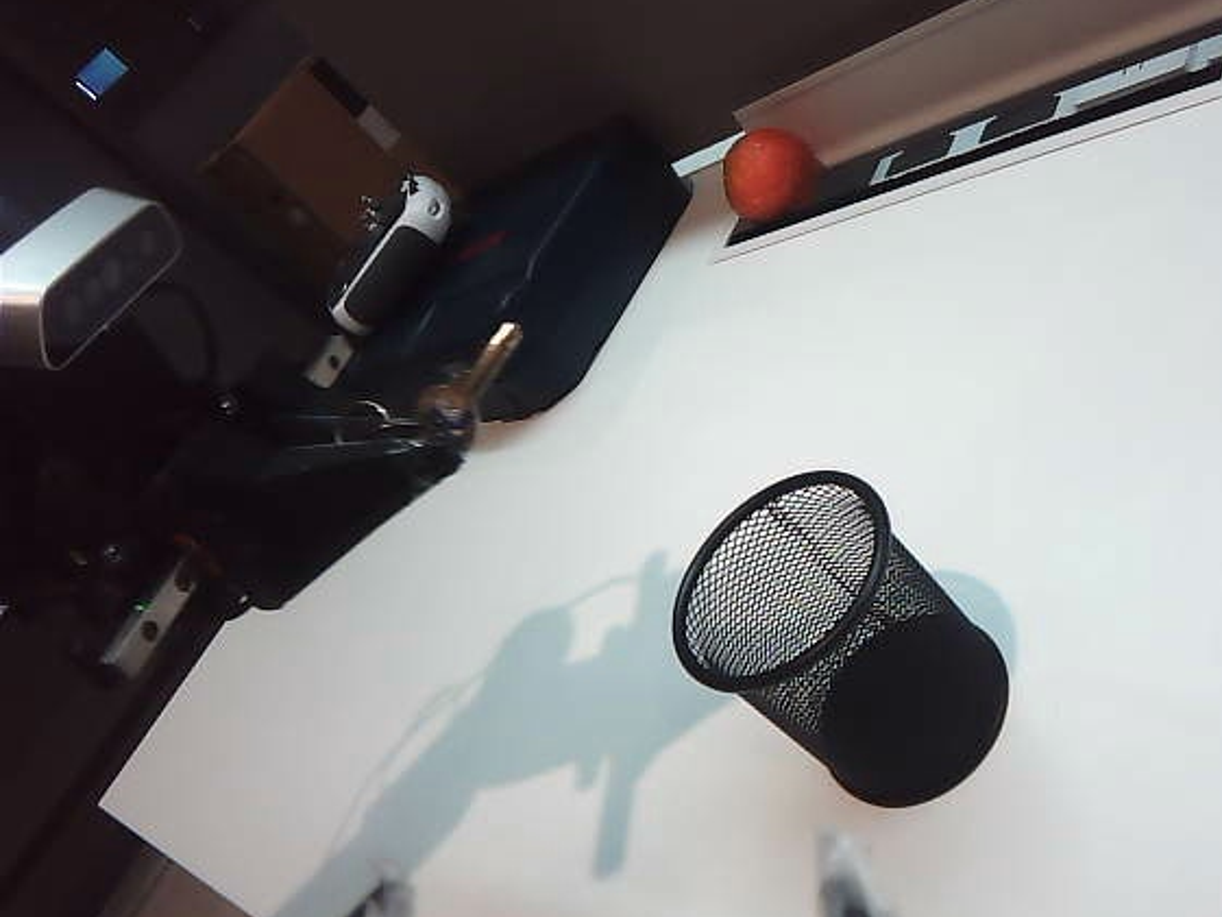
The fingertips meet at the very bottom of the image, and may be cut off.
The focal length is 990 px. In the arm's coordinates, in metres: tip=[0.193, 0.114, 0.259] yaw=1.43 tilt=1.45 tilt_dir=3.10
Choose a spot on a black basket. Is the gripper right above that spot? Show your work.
Black basket: at (807, 617)
Spot straight below the gripper: below the picture
Error right in the picture ~ -0.085 m
Error up in the picture ~ 0.223 m
Picture right, in the arm's axes = (cos(yaw), sin(yaw)) = (cos(1.43), sin(1.43)) = (0.140, 0.990)
Picture up, in the arm's axes = (-sin(yaw), cos(yaw)) = (-0.990, 0.140)
Move = error right * picture right + error up * picture up = -0.085 * (0.140, 0.990) + 0.223 * (-0.990, 0.140) = (-0.233, -0.053) m
New position = tip + move = (0.193, 0.114) + (-0.233, -0.053) = (-0.040, 0.061) m
Length of the move = sqrt((-0.233)**2 + (-0.053)**2) = 0.239 m
Lined up (within 0.02 m)? 0.239 >= 0.02, so no
